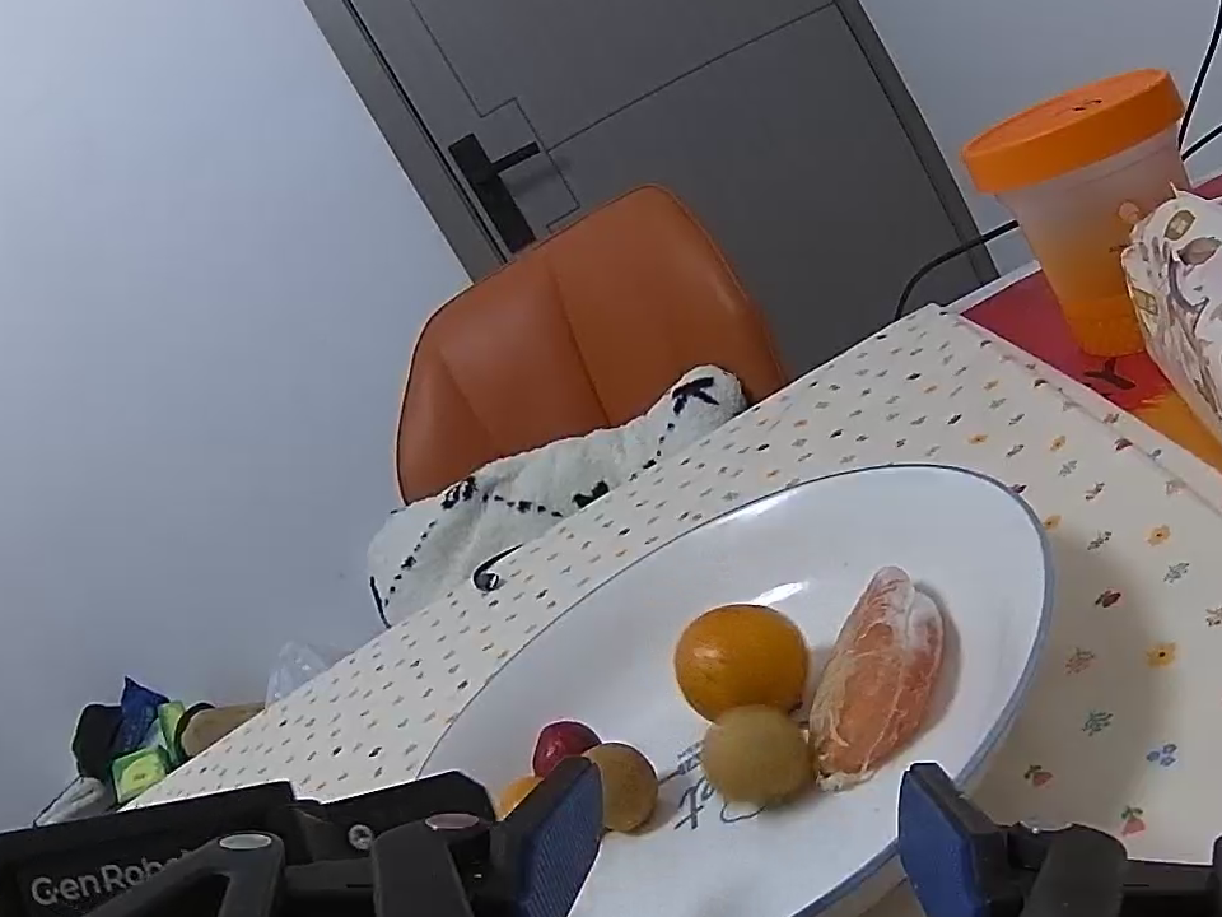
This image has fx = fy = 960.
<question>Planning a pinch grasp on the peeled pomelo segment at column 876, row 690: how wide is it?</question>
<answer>2.9 cm</answer>
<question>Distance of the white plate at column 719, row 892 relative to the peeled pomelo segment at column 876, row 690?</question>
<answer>6.4 cm</answer>
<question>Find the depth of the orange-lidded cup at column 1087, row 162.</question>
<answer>33.3 cm</answer>
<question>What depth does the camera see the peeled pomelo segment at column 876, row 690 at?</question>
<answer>23.6 cm</answer>
